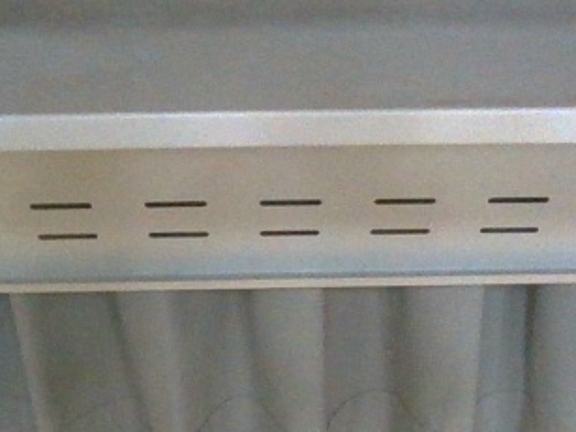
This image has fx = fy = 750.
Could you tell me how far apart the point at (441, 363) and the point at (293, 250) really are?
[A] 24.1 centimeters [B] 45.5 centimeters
A
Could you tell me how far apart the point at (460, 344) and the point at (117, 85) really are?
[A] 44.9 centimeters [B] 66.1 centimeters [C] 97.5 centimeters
A
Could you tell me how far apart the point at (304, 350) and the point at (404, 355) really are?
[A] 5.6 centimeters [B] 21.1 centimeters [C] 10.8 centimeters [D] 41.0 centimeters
C
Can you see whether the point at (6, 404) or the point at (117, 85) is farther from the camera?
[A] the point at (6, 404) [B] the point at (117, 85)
A
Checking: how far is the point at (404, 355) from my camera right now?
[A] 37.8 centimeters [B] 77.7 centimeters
B
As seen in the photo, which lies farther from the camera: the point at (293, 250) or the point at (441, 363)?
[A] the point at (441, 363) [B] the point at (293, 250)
A
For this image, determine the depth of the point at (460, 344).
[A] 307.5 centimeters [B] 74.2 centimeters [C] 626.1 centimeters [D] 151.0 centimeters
B
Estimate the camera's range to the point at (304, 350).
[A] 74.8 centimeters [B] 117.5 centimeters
A
